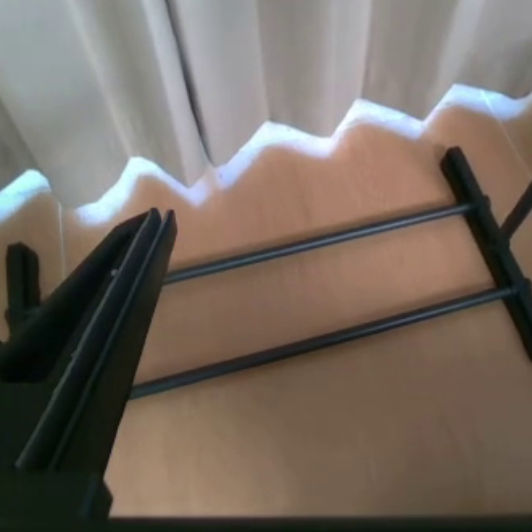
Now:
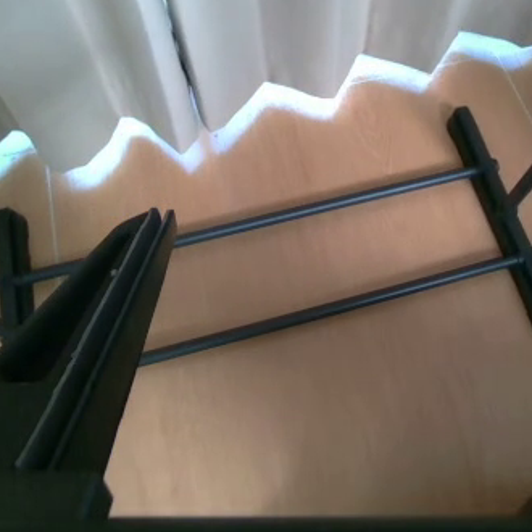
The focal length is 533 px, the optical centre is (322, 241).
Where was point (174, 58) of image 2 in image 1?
[183, 96]
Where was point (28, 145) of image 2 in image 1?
[42, 184]
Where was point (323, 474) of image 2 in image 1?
[323, 503]
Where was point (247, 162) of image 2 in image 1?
[250, 199]
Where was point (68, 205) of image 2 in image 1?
[78, 241]
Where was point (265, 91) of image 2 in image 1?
[266, 129]
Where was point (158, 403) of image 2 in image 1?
[161, 431]
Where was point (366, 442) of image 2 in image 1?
[366, 470]
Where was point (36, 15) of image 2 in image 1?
[58, 61]
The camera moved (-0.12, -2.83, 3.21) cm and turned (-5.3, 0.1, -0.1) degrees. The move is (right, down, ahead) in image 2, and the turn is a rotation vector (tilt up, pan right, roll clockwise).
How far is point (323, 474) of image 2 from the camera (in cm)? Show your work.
Same point in image 1: (323, 503)
Lens distortion: small
With the camera's turn undone = (323, 503) rotated by (5.3, -0.1, 0.1) degrees = (322, 444)
Disparity in y = 444 - 474 = -30 px
Pixels from centre = 444 - 241 = 203 px
Depth = (focal length * move down - pixels from centre * move ahead) / disparity = (533 * (-2.83) - 203 * 3.21) / (-30) = (-1508.39 - 651.63) / (-30) = -2160.02 / (-30) = 72.0 cm
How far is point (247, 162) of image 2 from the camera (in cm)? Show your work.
Same point in image 1: (250, 199)
Lens distortion: small
With the camera's turn undone = (250, 199) rotated by (5.3, -0.1, 0.1) degrees = (248, 149)
Disparity in y = 149 - 162 = -13 px
Pixels from centre = 149 - 241 = -92 px
Depth = (focal length * move down - pixels from centre * move ahead) / disparity = (533 * (-2.83) - (-92) * 3.21) / (-13) = (-1508.39 - (-295.32)) / (-13) = -1213.07 / (-13) = 93.3 cm
